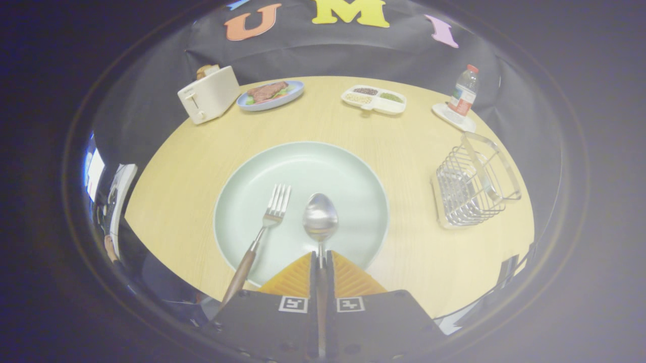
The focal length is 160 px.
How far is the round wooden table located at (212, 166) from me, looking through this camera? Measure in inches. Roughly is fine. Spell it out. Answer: Ten inches
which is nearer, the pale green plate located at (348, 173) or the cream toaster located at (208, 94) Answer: The pale green plate
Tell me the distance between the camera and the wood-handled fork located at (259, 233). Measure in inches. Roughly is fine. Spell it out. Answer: Six inches
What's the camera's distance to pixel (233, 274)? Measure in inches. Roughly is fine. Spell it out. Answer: Six inches
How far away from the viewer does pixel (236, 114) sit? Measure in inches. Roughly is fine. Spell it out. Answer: Fifteen inches
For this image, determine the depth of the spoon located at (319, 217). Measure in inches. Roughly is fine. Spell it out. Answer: Seven inches
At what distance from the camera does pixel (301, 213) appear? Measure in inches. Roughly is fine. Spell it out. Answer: Seven inches
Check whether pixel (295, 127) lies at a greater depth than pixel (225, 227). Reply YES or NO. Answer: YES
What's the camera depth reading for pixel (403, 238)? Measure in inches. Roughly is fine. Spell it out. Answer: Seven inches
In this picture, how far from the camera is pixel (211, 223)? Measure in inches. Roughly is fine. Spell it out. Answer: Seven inches
